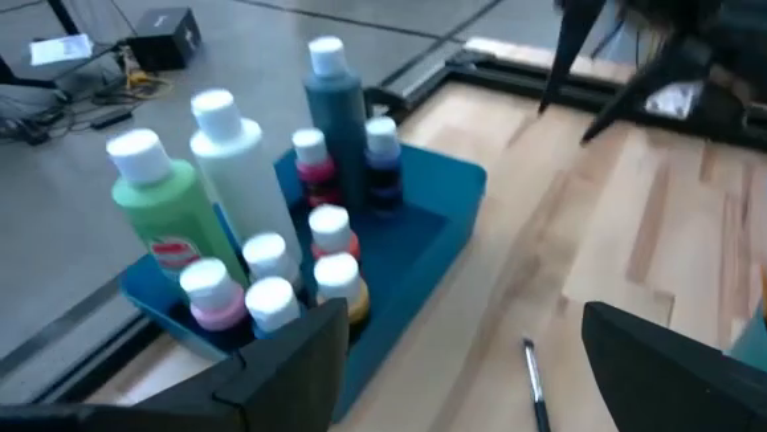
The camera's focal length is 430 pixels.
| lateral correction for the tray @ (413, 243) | Left. |
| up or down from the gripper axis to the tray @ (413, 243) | Down. |
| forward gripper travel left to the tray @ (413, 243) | 295 mm. |
